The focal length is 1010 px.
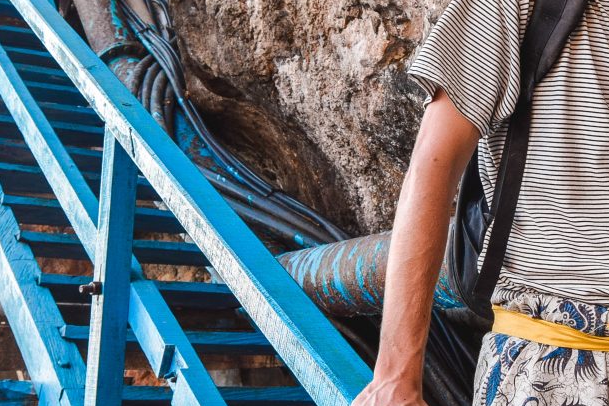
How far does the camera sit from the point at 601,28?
1.62 m

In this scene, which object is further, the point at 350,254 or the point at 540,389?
the point at 350,254

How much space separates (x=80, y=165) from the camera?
5134 millimetres

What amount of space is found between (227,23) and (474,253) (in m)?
3.58

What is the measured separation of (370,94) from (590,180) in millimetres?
2659

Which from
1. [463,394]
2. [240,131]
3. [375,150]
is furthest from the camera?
[240,131]

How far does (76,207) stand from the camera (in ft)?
11.2

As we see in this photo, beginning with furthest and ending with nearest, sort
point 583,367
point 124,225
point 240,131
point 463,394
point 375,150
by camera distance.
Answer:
point 240,131 > point 375,150 > point 463,394 > point 124,225 > point 583,367

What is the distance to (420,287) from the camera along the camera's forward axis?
150 centimetres

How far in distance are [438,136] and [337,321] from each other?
2.61 m

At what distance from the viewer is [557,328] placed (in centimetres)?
158

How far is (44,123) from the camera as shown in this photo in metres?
3.87

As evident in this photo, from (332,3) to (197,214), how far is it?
2254 millimetres

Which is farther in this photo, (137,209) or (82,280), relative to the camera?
(137,209)

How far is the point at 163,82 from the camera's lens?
18.6ft

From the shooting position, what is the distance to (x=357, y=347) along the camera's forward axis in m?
4.23

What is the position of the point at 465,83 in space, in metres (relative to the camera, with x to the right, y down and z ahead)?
(0.25, -0.19, 1.56)

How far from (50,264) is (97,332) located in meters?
4.31

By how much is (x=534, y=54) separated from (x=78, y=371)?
2268 mm

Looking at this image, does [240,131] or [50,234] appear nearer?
[50,234]

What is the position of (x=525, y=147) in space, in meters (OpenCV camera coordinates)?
(0.36, -0.09, 1.63)

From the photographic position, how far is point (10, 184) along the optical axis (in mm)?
4871

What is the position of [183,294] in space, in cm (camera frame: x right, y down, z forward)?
(-46, 35, 408)
